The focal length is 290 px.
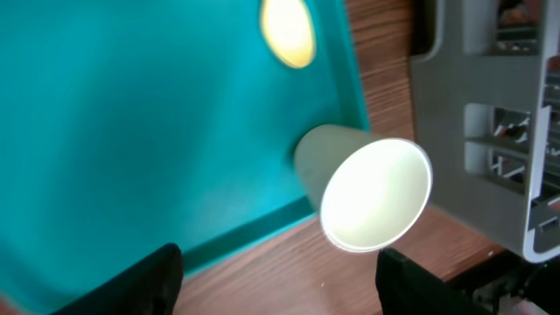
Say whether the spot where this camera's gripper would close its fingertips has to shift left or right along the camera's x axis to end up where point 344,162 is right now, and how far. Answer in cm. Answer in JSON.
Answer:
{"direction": "right", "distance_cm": 3.7}

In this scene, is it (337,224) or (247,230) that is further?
(247,230)

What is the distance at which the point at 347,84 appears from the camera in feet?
0.744

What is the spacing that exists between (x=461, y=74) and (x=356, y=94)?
75 mm

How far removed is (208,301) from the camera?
276mm

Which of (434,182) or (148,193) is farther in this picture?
(434,182)

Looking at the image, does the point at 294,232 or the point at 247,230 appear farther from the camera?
the point at 294,232

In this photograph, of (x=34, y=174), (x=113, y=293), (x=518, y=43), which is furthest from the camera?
(x=34, y=174)

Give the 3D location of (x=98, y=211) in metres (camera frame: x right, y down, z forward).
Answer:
(-0.140, 0.041, 0.216)

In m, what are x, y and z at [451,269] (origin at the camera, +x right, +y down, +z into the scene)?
(0.219, 0.142, 0.362)

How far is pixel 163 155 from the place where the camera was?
0.706 ft

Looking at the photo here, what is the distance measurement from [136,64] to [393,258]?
19.3 cm

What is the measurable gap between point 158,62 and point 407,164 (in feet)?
0.589

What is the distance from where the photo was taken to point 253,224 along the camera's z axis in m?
0.254

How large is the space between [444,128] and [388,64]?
0.237 feet

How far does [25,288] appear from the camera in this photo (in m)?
0.211

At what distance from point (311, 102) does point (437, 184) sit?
0.500 ft

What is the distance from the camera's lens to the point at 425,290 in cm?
6.5

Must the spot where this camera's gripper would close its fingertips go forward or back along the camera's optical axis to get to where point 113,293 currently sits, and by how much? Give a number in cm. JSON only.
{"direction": "back", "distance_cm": 3.5}

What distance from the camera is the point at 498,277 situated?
0.349m

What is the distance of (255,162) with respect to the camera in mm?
237

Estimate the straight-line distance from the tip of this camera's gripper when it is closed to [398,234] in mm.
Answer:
127

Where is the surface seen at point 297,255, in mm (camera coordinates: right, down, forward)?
(17, 98, 287)

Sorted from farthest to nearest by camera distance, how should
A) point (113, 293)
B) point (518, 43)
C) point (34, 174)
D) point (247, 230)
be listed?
1. point (247, 230)
2. point (34, 174)
3. point (518, 43)
4. point (113, 293)

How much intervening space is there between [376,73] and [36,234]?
0.296 meters

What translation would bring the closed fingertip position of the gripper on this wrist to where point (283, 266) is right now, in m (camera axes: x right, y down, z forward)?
(0.003, 0.075, 0.191)

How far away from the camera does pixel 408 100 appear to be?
26.1 centimetres
